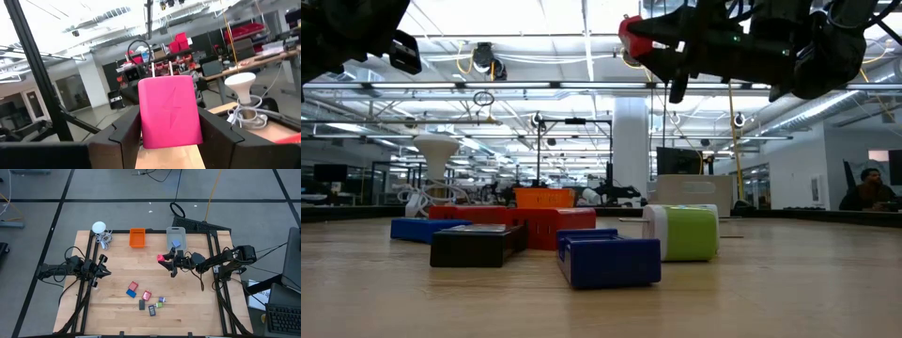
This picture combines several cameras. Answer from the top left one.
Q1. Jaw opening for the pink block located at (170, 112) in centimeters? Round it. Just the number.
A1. 3

